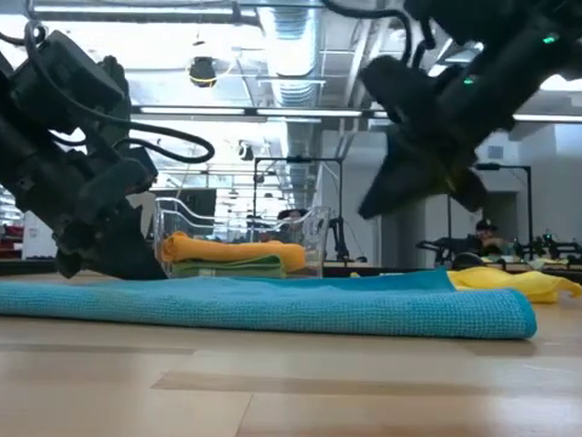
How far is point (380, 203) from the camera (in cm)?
34.5
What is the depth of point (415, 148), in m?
0.312
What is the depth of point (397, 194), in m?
0.340
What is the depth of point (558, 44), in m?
0.299
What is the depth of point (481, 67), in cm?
31.4
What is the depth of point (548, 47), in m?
0.300
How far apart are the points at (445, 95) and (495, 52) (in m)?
0.047
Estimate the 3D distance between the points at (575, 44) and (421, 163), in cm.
14.6
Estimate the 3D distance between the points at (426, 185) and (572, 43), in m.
0.150
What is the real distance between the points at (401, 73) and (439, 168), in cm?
10.7
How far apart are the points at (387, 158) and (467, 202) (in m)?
0.094
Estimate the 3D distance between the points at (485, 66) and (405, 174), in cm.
10.3
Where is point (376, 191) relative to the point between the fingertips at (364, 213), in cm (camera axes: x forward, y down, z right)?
-1.3, -1.9, 0.9
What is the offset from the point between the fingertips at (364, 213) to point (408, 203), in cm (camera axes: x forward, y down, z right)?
-0.9, -0.9, 3.7
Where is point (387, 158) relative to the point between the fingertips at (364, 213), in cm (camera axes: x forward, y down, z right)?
-1.7, -4.7, 1.7
